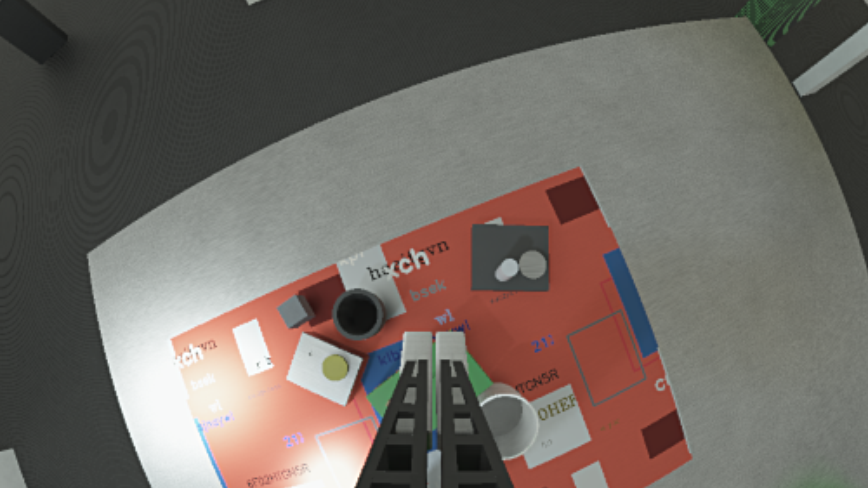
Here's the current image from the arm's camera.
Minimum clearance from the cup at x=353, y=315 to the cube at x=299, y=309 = 4 centimetres
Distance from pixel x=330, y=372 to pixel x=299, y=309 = 8 centimetres
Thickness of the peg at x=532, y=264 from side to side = 3 centimetres
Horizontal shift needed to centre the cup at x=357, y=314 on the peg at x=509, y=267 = 16 centimetres
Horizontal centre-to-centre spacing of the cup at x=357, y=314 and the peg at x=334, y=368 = 6 centimetres
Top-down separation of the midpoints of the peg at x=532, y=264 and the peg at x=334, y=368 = 24 centimetres
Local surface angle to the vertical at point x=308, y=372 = 90 deg
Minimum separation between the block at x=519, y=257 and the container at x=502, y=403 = 10 centimetres
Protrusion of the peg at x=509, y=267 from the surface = 5 centimetres
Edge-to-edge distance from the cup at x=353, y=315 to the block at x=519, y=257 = 10 centimetres
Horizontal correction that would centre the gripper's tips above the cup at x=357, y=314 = 9 centimetres
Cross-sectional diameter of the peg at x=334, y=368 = 3 centimetres
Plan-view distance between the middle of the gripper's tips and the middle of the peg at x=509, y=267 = 9 centimetres
